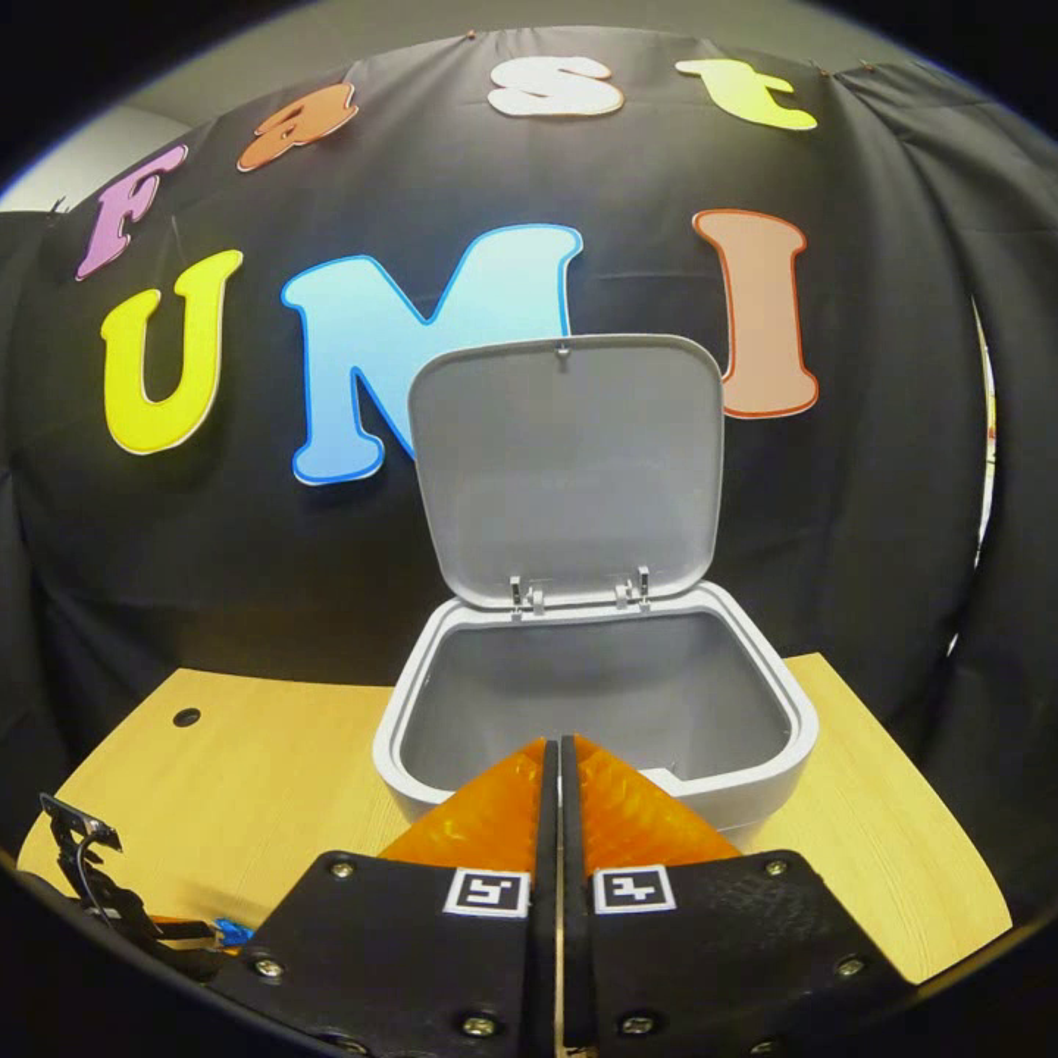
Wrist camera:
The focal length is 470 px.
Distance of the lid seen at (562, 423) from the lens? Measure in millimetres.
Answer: 278 millimetres, roughly.
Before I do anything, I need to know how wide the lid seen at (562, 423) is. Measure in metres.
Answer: I'd estimate 0.195 metres.
